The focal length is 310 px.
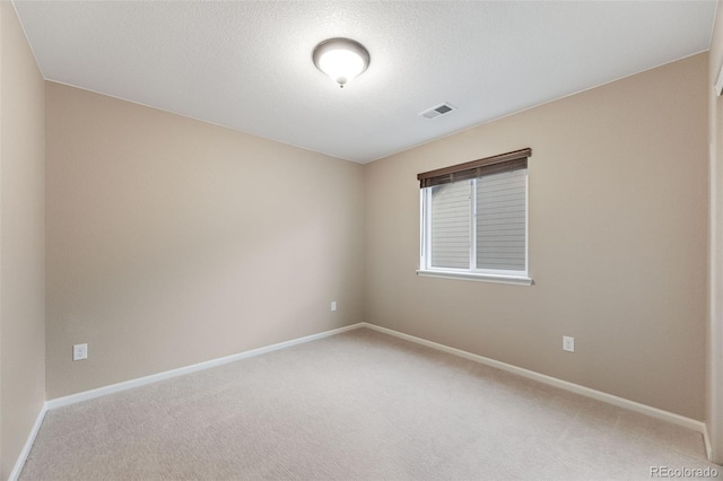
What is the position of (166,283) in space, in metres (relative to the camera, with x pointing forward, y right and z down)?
(2.83, -1.80, 0.40)

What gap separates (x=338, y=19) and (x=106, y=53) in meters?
1.57

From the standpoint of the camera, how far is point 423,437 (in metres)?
1.92

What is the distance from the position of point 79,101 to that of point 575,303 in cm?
431

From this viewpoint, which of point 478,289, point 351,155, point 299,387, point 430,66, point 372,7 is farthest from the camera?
point 351,155

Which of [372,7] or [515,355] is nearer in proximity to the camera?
[372,7]

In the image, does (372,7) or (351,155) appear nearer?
(372,7)

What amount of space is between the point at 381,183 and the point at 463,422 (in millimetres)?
3083

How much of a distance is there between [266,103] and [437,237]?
7.80 feet

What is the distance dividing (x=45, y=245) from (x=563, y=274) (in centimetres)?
408

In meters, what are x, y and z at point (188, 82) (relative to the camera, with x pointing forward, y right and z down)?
(2.37, -1.34, -1.22)

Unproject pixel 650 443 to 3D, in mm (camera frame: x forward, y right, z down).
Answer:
(1855, 1746, 1227)

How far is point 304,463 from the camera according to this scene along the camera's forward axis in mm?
1699

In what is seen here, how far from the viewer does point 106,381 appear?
8.21 ft

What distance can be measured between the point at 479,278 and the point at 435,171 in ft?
4.38

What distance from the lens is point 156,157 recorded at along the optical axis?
279 cm

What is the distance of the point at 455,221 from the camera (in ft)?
11.7

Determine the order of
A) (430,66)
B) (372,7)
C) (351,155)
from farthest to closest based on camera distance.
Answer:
(351,155) > (430,66) > (372,7)

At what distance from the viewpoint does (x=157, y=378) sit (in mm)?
2742

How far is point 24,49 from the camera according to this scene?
1.82m

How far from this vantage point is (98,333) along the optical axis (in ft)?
8.14

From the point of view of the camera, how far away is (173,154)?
2887mm

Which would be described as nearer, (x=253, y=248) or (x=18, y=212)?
(x=18, y=212)
